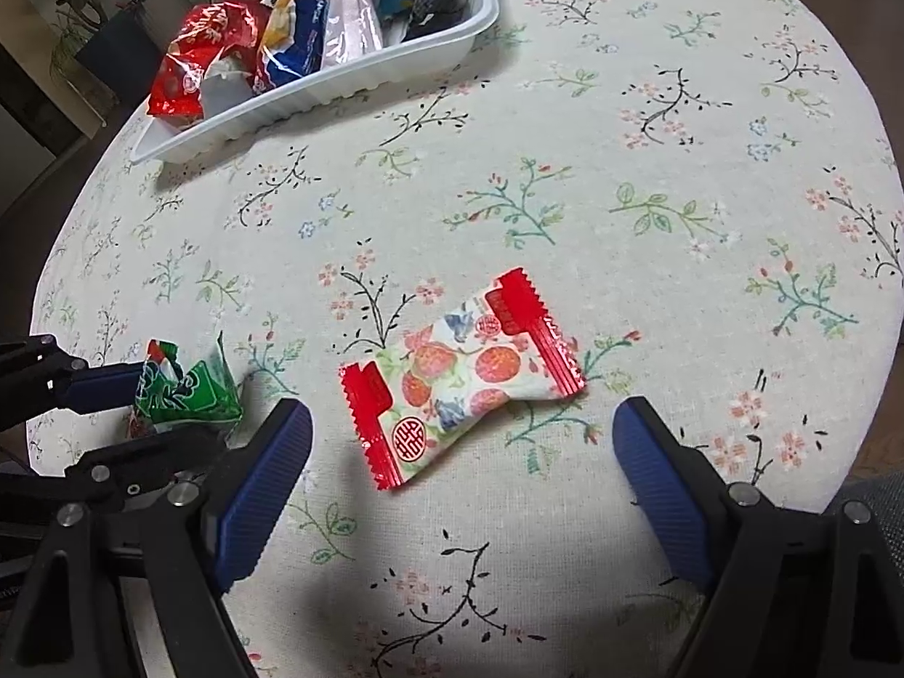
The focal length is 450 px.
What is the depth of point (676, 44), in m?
0.189
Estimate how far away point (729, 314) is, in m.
0.122
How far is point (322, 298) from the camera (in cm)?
17.4
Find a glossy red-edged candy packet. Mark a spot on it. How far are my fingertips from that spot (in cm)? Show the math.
Where the fingertips would meet: pixel (463, 407), depth ≈ 12.9 cm
Glossy red-edged candy packet: pixel (495, 349), depth ≈ 12.6 cm
Forward = object depth - fingertip depth = 12.6 - 12.9 = -0.3 cm
Right of the fingertips ≈ 0.9 cm
Down from the fingertips ≈ -1.8 cm
Distance = sqrt(forward^2 + right^2 + down^2) = sqrt((-0.3)^2 + 0.9^2 + (-1.8)^2) = 2.0 cm
